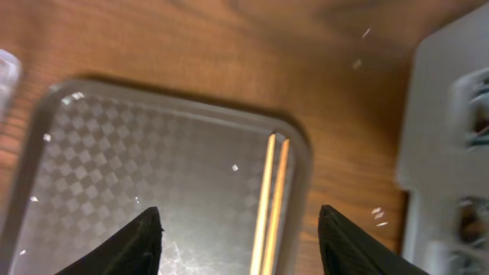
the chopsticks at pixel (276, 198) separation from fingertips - 17.0 centimetres
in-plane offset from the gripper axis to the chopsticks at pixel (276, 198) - 3.5 centimetres to the right / 9.5 centimetres down
